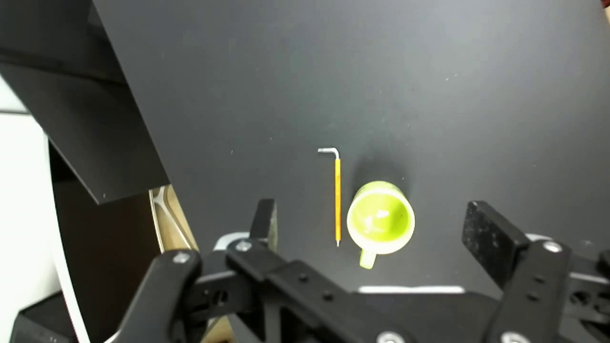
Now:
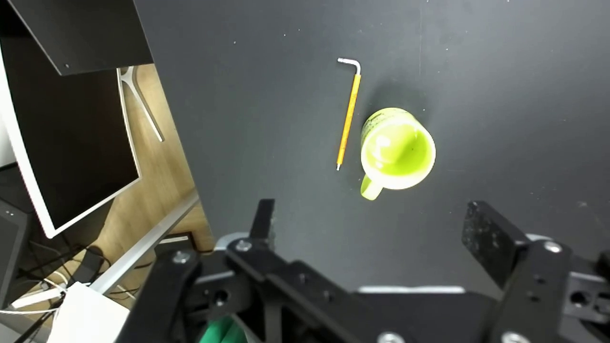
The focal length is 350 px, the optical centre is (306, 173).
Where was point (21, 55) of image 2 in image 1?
[68, 193]
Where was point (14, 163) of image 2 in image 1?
[59, 291]
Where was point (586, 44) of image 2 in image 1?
[527, 99]
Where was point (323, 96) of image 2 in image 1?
[312, 182]
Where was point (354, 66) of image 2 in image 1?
[333, 153]
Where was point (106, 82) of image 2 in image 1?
[140, 205]
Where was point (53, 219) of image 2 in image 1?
[91, 342]
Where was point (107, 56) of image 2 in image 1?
[136, 180]
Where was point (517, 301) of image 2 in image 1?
on the gripper
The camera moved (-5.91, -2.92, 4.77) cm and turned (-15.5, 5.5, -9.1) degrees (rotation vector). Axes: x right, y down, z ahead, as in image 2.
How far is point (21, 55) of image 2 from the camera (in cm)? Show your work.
Match in image 1: (68, 193)
Lens distortion: small
Without the rotation = (68, 193) rotated by (15.5, -5.5, 9.1) degrees = (12, 49)
Shift in x = 12 - 21 = -9 px, too small to triangulate
Depth ≈ 90.5 cm
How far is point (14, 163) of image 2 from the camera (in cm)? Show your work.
Match in image 1: (59, 291)
Lens distortion: small
Without the rotation = (59, 291) rotated by (15.5, -5.5, 9.1) degrees = (7, 154)
Shift in y = 154 - 163 = -9 px, too small to triangulate
Depth ≈ 103.9 cm
